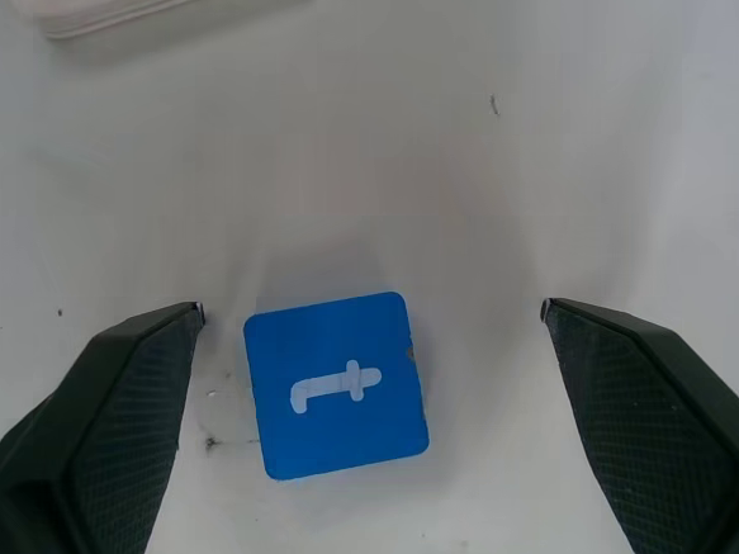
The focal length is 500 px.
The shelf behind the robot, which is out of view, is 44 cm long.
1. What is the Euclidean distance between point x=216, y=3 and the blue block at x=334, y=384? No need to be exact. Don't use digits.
eighty-five millimetres
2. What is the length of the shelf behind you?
The shelf behind me is 44 cm long.
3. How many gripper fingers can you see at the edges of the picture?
There are two gripper fingers in view.
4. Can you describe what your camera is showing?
A blue square block with a white letter t on it lies on a pale, slightly marked surface between two dark gripper fingers, with part of a pale object at the top left.
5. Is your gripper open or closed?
It is open.
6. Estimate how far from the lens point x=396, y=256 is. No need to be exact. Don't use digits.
one hundred ten millimetres
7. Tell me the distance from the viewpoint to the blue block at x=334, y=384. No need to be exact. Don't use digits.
ninety-two millimetres
